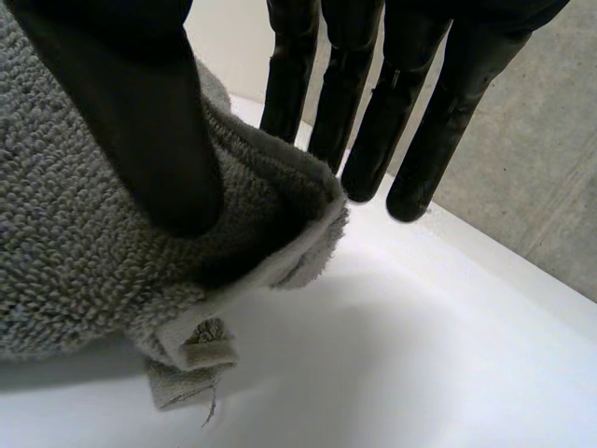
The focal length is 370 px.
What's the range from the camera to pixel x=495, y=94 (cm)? Estimated at 50.4 centimeters.
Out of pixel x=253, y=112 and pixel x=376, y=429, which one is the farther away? That would be pixel x=253, y=112.
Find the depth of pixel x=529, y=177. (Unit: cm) The camera is 47.2 centimeters from pixel x=529, y=177.
